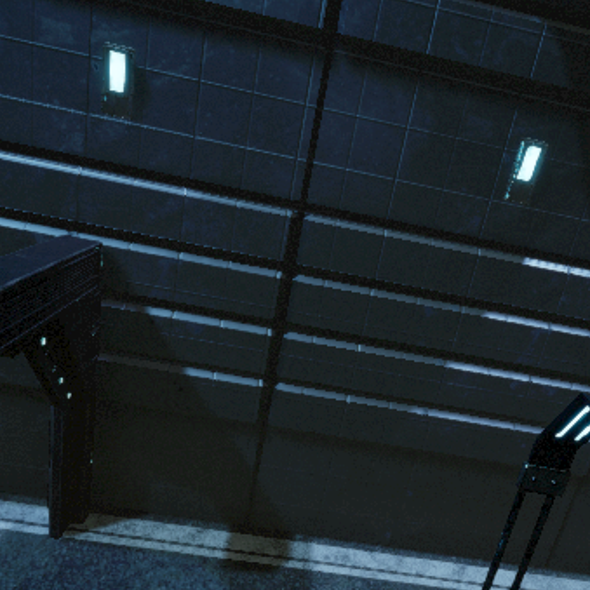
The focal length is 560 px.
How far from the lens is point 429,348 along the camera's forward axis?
354 inches

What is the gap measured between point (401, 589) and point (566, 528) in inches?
139

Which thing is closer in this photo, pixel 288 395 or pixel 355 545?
pixel 288 395

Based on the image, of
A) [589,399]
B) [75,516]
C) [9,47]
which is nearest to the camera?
[589,399]

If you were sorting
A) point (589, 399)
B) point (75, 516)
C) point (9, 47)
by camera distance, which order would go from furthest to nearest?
point (75, 516) > point (9, 47) > point (589, 399)

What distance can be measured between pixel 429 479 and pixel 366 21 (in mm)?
7437

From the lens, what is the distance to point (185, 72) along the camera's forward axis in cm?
833

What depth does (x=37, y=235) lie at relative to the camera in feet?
28.7

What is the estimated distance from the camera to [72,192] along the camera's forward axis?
8.58m

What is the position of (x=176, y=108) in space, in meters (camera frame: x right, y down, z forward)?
(-1.64, -2.58, 8.45)

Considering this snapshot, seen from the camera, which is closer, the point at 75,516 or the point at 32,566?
the point at 32,566

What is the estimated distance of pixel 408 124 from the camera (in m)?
8.35

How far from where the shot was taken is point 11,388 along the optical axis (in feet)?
31.6

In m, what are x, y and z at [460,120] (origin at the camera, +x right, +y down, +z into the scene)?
(2.45, -2.49, 8.31)

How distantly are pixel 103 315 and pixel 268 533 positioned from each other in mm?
4955

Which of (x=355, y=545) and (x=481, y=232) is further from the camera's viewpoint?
(x=355, y=545)

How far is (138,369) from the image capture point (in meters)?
9.22

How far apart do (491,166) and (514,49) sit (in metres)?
1.54

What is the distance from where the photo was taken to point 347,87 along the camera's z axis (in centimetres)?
828

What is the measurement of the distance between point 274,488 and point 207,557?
5.32 feet

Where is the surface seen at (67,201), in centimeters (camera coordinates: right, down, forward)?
(-327, -130, 862)

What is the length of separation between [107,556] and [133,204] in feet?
18.6

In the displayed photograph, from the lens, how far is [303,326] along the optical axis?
29.4ft
